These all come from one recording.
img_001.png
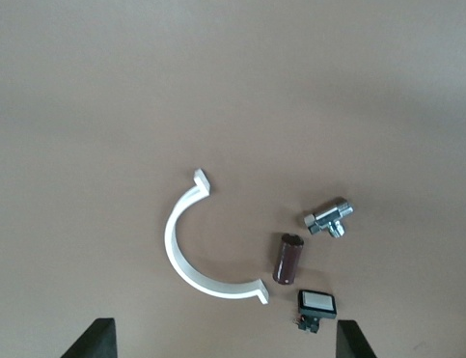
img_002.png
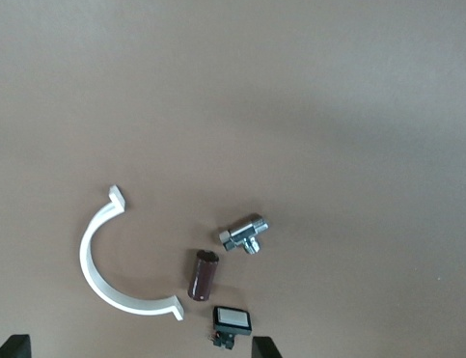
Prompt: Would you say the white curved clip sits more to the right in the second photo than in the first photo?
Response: no

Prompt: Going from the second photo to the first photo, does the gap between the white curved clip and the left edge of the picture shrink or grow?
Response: grow

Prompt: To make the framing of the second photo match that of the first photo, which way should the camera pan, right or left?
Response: left

